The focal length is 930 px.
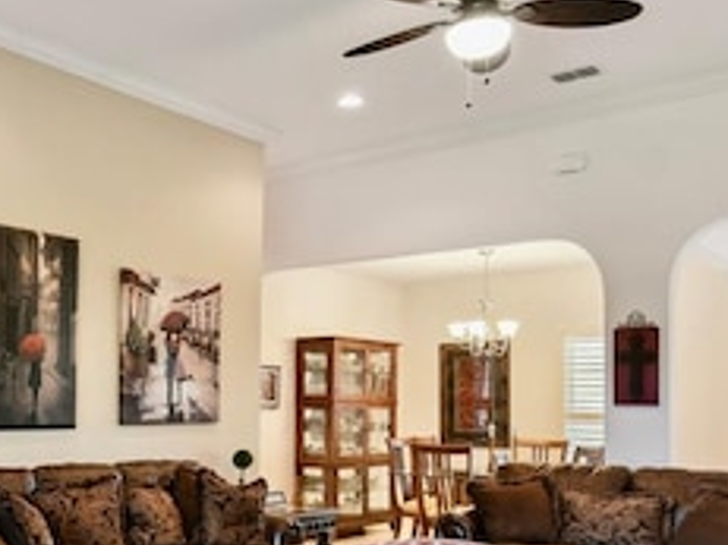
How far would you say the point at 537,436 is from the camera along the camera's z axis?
11257 mm

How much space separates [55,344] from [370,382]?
590cm

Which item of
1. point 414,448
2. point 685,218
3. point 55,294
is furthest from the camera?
point 414,448

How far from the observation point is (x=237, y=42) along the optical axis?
221 inches

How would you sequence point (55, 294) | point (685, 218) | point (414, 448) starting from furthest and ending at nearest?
point (414, 448) → point (685, 218) → point (55, 294)

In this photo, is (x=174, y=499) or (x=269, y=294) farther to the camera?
(x=269, y=294)

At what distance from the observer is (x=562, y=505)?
6.46m

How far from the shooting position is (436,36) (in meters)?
5.75

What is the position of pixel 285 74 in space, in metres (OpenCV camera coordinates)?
(-0.54, -1.22, 6.16)

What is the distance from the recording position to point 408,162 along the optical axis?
7836 mm

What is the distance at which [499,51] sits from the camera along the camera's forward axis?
455cm

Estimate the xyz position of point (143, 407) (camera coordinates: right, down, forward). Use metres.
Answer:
(-1.41, 0.87, 5.86)

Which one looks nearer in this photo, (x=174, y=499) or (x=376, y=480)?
(x=174, y=499)

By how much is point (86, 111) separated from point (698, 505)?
4367 mm

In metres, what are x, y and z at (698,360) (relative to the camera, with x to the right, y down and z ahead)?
(2.42, 0.74, 8.01)

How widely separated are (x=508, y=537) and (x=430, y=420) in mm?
5506

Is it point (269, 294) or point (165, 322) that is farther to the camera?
point (269, 294)

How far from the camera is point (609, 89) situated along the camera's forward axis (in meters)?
6.88

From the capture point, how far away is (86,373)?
549cm

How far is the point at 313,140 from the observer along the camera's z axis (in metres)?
7.61

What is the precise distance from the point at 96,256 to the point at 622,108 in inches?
143

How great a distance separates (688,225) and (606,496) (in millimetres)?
1784

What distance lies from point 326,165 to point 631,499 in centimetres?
357
